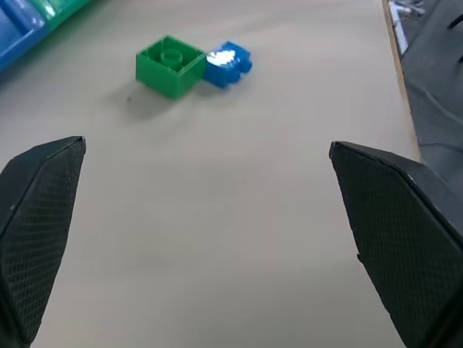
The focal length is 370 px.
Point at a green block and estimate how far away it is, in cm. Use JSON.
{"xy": [171, 66], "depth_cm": 22.0}
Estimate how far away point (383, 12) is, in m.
0.341
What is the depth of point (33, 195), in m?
0.067
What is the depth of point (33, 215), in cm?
6.7
